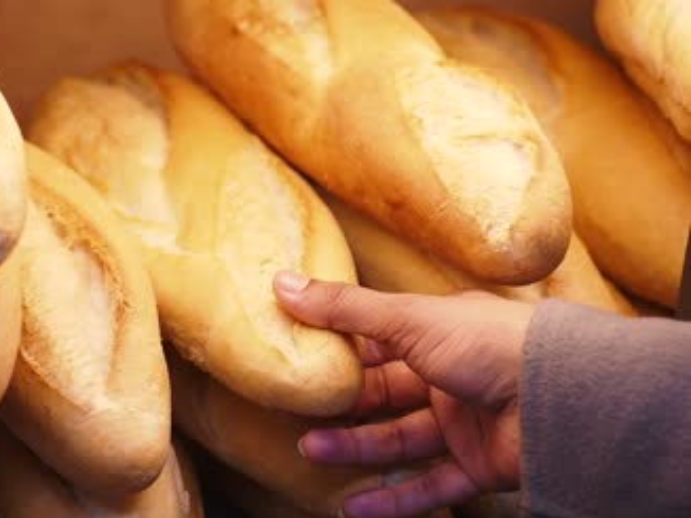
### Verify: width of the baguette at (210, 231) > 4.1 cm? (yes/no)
yes

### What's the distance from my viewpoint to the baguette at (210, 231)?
approximately 103.1 cm

